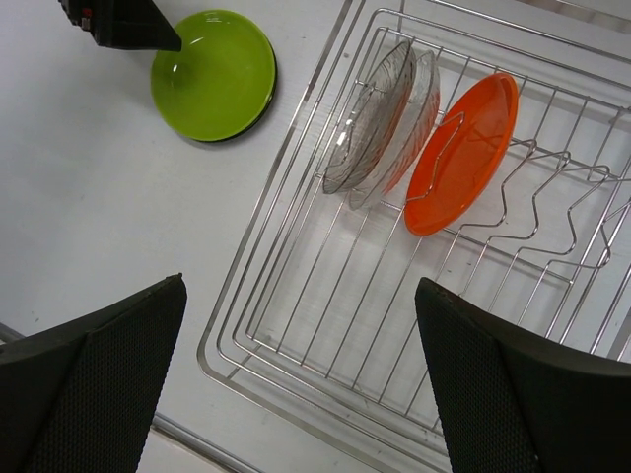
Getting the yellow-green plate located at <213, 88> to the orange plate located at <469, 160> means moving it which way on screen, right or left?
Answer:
Right
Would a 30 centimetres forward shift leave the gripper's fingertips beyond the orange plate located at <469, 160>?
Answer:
Yep
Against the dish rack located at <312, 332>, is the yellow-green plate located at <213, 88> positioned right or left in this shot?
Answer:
Left
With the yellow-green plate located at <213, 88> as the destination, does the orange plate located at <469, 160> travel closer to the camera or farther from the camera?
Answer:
Farther
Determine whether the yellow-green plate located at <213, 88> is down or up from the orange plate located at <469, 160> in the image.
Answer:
Up
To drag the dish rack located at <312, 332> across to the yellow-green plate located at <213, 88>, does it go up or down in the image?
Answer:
Up
